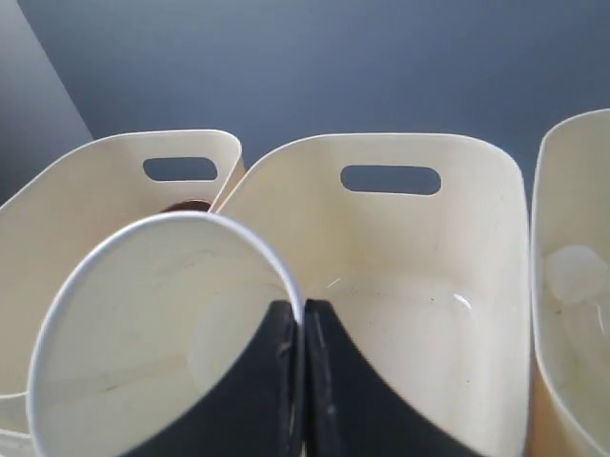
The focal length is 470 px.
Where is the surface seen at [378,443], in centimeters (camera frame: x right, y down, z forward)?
(1.0, 3.1, 6.2)

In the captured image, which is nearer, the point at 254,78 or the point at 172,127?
the point at 254,78

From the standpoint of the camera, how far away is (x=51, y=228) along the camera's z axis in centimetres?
39.4

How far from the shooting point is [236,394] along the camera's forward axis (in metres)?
0.075

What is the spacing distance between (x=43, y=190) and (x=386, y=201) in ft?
0.918

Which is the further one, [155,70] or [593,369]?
[155,70]

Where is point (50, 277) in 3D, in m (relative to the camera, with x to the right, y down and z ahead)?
(-0.207, 0.057, 0.389)

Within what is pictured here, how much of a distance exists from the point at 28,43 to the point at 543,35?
83.1cm

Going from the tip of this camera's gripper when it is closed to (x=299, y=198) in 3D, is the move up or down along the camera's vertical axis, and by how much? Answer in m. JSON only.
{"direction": "up", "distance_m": 0.040}

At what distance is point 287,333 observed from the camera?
97mm

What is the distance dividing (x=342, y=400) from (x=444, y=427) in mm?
265

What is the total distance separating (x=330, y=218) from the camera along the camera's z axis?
0.380 m

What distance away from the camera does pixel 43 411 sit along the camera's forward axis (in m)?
0.124

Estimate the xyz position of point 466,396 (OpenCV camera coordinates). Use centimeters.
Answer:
(10.8, 12.5, 31.4)

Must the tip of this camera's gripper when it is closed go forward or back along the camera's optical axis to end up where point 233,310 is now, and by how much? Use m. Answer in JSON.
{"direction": "forward", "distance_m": 0.046}

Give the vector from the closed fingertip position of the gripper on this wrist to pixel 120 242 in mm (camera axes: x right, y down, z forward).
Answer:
(-54, -22, 21)

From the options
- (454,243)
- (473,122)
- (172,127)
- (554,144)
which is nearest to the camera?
(554,144)

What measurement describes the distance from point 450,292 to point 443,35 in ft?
1.210

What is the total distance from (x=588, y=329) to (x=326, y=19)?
0.484 meters

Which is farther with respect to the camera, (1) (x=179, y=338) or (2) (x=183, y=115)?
(2) (x=183, y=115)

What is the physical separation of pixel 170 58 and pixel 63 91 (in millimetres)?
276

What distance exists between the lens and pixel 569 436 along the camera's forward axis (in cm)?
16.4

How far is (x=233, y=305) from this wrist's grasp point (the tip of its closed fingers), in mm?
52

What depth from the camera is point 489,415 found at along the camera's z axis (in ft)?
0.982

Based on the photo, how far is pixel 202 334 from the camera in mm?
166

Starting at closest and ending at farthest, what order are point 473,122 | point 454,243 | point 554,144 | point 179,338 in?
point 179,338 < point 554,144 < point 454,243 < point 473,122

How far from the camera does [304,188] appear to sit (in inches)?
14.24
